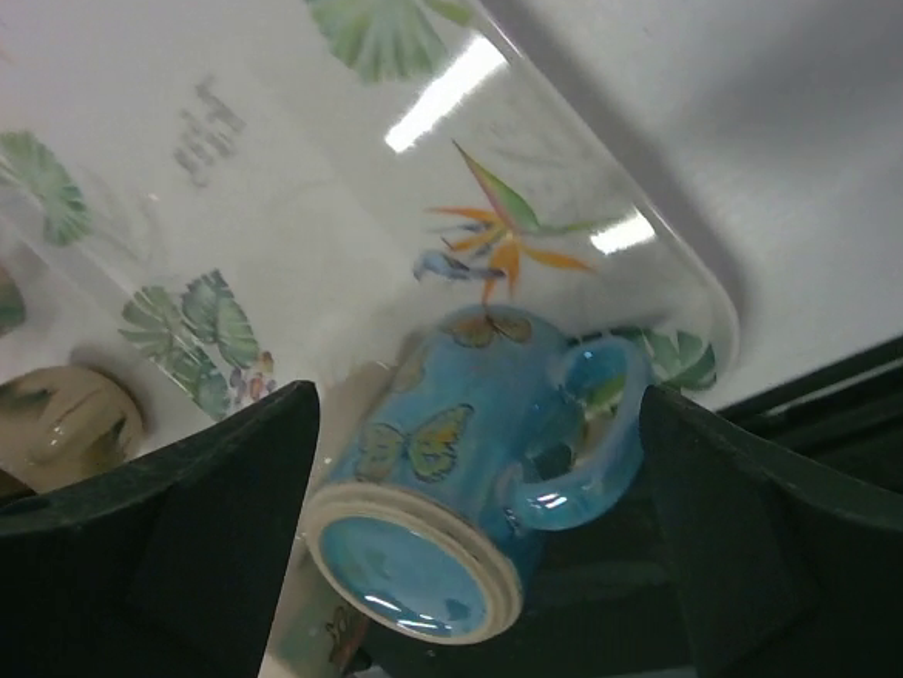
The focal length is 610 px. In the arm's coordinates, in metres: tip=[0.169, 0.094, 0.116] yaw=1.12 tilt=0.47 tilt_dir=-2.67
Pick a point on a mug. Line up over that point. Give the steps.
Mug: pixel (426, 518)
Spot straight below the gripper: (594, 211)
Offset right in the image ~ -0.019 m
Offset up in the image ~ -0.060 m
Image right, in the arm's axes = (cos(yaw), sin(yaw)) = (cos(1.12), sin(1.12)) = (0.436, 0.900)
Image up, in the arm's axes = (-sin(yaw), cos(yaw)) = (-0.900, 0.436)
Move = offset right * image right + offset up * image up = -0.019 * (0.436, 0.900) + (-0.060) * (-0.900, 0.436) = (0.046, -0.043) m
Goal = tip + move = (0.169, 0.094) + (0.046, -0.043) = (0.215, 0.051) m
Distance to move = sqrt(0.046**2 + (-0.043)**2) = 0.063 m
Lined up before the move (within 0.02 m)? 0.063 >= 0.02, so no
